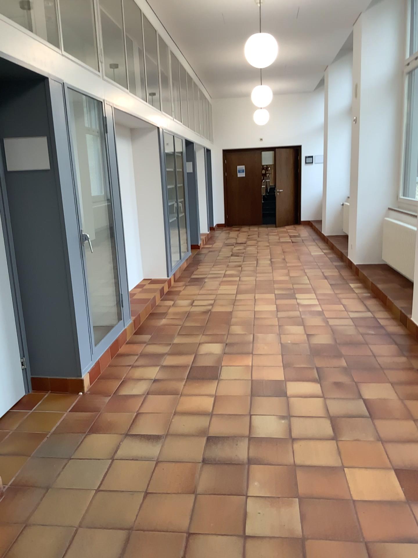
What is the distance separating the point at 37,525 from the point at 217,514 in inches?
32.0

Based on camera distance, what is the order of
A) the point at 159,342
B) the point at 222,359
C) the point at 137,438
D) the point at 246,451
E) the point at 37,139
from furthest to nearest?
the point at 159,342
the point at 222,359
the point at 37,139
the point at 137,438
the point at 246,451

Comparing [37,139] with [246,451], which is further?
[37,139]

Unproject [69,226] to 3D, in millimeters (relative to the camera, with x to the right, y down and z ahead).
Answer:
(-950, -316, 3174)

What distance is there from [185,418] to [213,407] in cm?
22

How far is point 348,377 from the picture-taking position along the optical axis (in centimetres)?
342

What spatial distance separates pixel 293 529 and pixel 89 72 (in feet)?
11.2

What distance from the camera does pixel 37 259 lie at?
10.5 ft

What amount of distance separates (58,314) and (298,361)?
6.20 ft

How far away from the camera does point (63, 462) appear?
2.52 m

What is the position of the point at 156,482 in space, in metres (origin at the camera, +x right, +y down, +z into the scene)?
(-0.26, 1.06, 2.34)

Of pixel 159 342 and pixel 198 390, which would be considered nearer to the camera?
pixel 198 390

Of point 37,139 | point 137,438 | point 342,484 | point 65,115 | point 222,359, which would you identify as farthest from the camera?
point 222,359

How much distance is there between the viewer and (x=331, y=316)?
4.78 m

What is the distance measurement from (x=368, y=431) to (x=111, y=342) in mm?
2311

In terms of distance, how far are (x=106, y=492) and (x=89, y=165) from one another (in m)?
2.88

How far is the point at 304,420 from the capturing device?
2846 mm

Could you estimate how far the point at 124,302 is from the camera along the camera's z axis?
4504mm

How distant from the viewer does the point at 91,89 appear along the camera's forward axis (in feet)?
12.0

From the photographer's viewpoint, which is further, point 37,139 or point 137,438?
point 37,139

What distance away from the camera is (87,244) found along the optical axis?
3.98 metres

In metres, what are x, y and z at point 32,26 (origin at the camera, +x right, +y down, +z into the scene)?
(-1.46, -2.05, 3.85)

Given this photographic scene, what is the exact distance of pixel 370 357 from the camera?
12.3 ft
